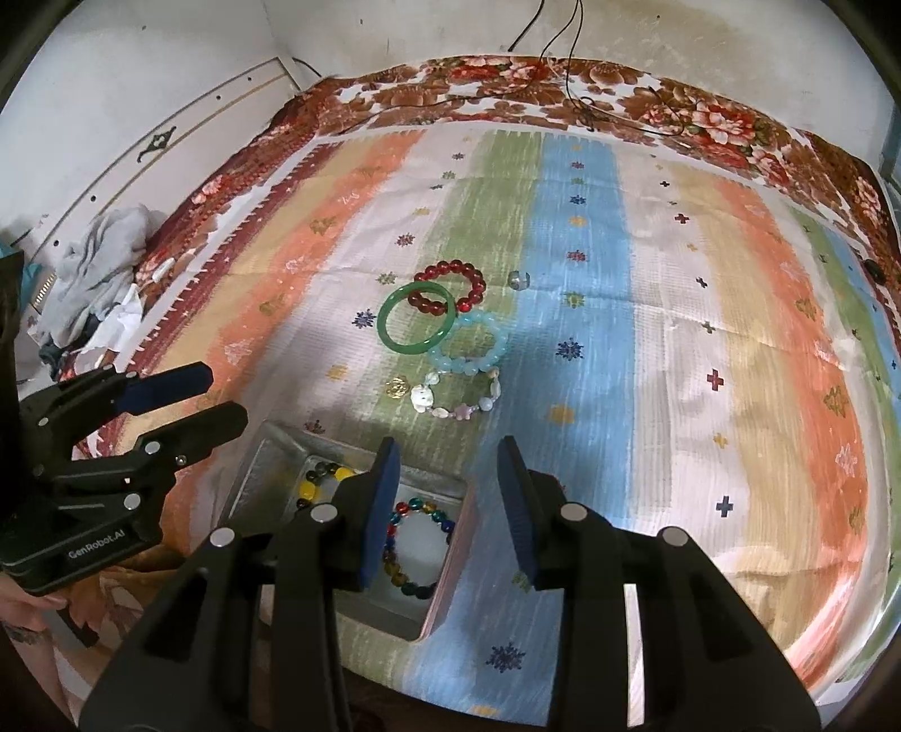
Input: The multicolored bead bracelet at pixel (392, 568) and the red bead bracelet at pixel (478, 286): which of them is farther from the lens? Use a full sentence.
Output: Of the multicolored bead bracelet at pixel (392, 568) and the red bead bracelet at pixel (478, 286), the camera is farther from the red bead bracelet.
